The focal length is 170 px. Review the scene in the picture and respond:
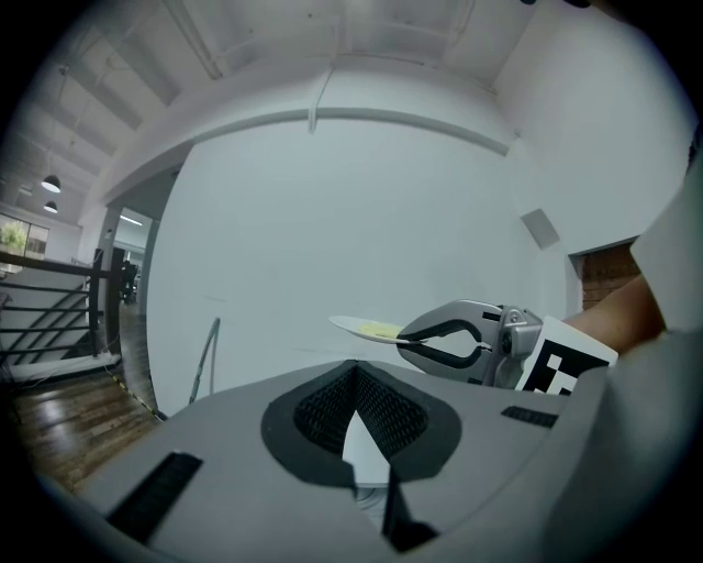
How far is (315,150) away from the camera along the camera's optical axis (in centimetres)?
68.7

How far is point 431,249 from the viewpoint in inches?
24.74

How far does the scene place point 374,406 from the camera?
0.266ft

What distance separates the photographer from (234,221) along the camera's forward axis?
658 millimetres

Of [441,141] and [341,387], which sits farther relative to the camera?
[441,141]

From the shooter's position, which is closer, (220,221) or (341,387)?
(341,387)

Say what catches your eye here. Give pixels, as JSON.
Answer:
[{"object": "plate", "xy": [363, 326]}]

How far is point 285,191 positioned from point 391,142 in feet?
1.91

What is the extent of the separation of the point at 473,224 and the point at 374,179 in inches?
19.50

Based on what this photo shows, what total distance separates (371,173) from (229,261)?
0.75m

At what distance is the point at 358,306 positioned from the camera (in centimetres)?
61.3

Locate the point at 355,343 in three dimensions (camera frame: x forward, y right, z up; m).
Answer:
(0.598, 0.009, -0.239)

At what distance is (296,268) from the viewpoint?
2.071 feet

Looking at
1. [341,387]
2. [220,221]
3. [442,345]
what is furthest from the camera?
[220,221]

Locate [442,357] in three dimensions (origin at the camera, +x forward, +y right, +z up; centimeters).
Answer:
(15.8, 9.7, -8.5)

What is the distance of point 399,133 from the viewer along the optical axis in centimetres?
69.1

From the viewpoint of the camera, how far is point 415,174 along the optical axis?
2.179ft

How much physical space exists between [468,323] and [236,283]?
2.576 feet
